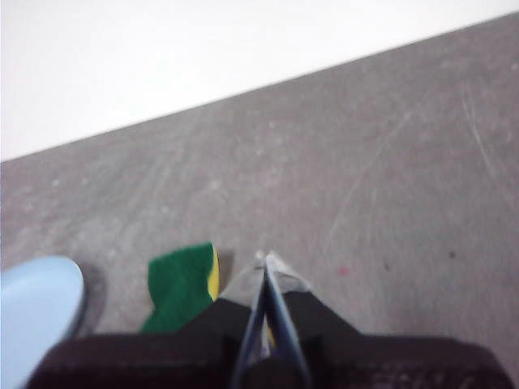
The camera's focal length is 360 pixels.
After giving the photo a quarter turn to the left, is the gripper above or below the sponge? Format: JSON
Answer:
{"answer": "above"}
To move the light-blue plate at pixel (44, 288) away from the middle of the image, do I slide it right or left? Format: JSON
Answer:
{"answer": "left"}
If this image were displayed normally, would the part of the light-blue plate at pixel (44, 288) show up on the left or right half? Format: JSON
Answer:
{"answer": "left"}
